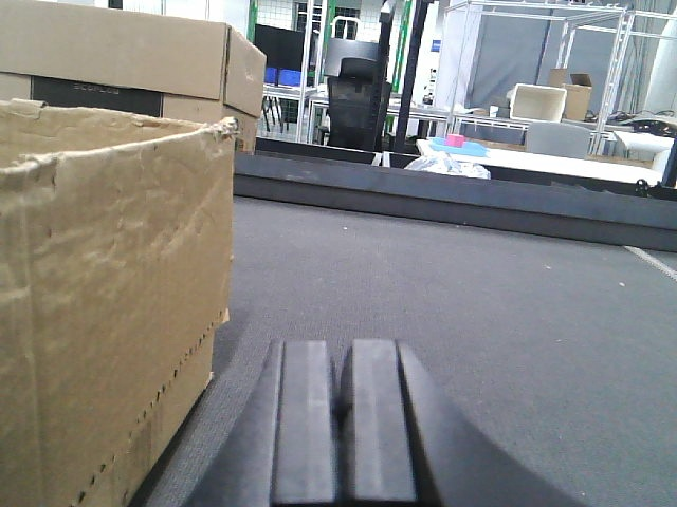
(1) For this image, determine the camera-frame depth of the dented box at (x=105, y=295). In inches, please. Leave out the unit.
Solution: 8.1
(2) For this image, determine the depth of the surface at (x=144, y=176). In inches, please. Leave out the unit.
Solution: 9.0
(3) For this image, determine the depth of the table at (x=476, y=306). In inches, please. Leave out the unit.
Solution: 23.8
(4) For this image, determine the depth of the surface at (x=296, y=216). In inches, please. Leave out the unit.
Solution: 35.8
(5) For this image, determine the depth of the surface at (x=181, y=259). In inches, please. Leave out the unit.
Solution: 11.3
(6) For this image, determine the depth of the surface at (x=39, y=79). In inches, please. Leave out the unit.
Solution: 37.9
